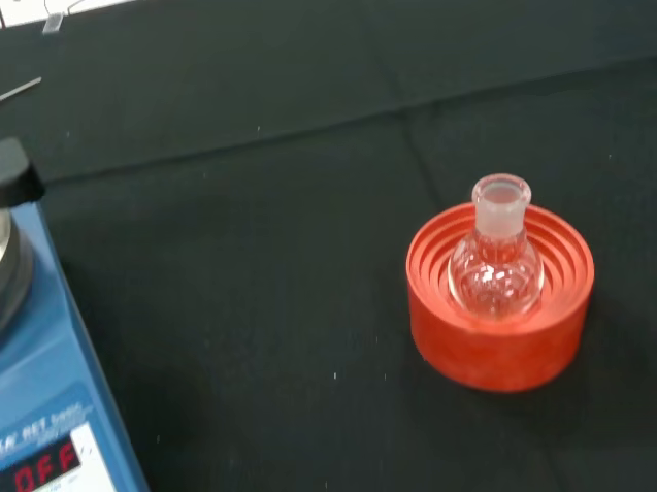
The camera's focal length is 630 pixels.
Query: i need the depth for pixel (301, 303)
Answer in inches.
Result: 15.5 in
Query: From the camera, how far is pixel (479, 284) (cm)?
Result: 32.8 cm
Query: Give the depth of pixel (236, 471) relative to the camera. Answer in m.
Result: 0.322 m
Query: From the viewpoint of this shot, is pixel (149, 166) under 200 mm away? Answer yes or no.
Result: no
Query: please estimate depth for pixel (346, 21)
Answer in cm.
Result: 64.8 cm
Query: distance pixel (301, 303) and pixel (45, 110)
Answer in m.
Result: 0.363 m
